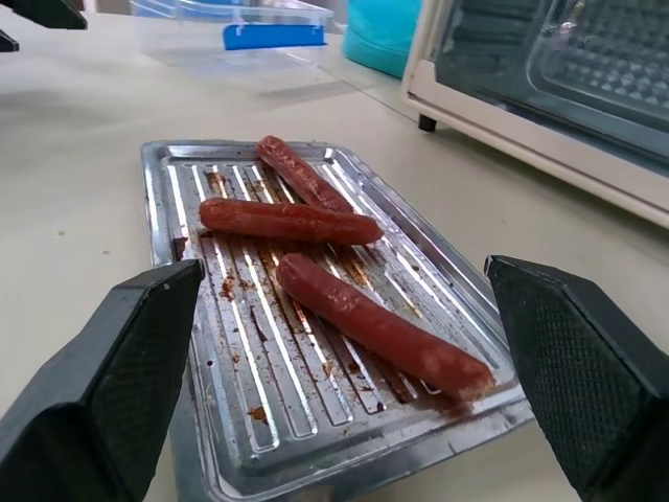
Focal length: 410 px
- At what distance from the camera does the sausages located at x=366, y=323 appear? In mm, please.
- 156 mm
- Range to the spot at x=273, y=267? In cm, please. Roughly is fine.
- 19 cm
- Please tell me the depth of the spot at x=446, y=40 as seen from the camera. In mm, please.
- 364 mm
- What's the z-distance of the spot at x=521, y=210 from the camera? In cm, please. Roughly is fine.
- 29 cm
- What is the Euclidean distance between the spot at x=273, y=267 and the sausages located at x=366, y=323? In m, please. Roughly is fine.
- 0.06 m
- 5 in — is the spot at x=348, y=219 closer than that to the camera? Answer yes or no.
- No
